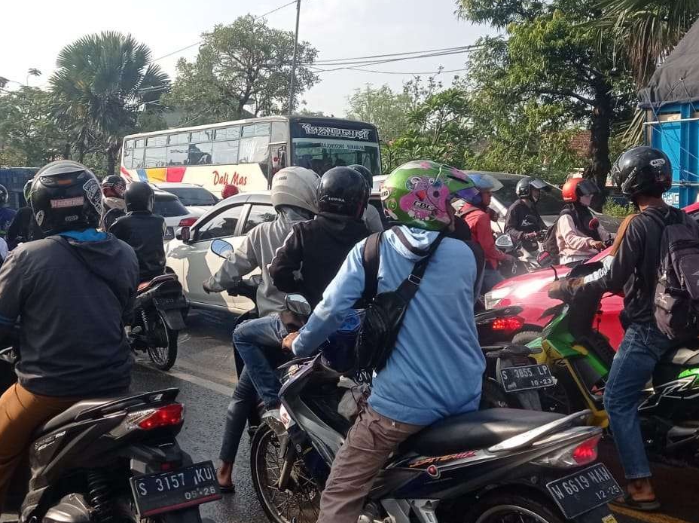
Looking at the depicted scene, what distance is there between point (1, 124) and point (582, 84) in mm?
36049

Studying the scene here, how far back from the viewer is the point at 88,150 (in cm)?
4161

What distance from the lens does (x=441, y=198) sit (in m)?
3.27

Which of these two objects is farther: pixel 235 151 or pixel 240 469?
pixel 235 151

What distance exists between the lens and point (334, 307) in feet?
11.0

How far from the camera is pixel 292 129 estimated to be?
2052 cm

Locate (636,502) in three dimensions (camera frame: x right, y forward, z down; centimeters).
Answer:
(142, 470, 119)

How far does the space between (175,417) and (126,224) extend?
17.4 feet

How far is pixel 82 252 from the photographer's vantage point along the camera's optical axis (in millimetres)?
3385

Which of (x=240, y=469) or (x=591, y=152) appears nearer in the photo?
(x=240, y=469)

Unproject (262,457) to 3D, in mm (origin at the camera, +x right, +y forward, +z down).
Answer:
(-414, 4417, 931)

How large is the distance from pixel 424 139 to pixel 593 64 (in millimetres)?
5412

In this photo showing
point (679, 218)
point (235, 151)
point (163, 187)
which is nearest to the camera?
point (679, 218)

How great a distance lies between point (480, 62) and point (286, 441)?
21.8 meters

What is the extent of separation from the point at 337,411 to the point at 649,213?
191cm

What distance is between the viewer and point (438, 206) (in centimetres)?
326

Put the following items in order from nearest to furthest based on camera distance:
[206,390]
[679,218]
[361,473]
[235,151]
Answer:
[361,473]
[679,218]
[206,390]
[235,151]

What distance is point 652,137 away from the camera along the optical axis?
1277cm

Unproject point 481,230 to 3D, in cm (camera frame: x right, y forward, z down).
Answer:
(104, 737, -25)

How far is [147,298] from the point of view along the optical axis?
783 cm

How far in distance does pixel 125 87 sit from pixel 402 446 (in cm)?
3847

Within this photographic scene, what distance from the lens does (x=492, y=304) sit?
257 inches
